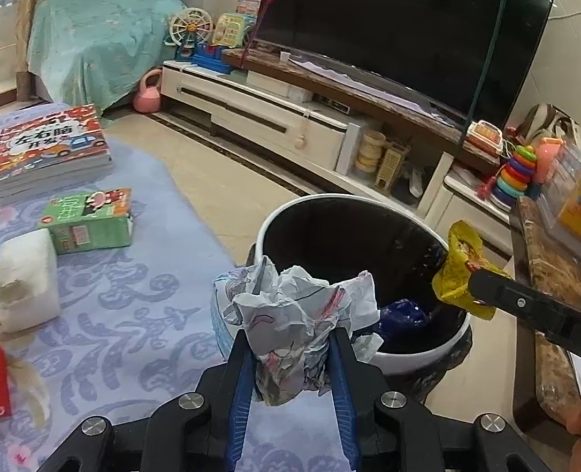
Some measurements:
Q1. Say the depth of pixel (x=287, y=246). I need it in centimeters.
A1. 31.0

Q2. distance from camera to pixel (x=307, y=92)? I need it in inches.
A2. 49.4

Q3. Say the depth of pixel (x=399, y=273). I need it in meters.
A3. 0.351

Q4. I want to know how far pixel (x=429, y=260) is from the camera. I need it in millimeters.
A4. 326

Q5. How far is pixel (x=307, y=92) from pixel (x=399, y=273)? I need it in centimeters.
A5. 109.7

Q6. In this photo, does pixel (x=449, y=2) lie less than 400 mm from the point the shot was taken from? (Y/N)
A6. N.

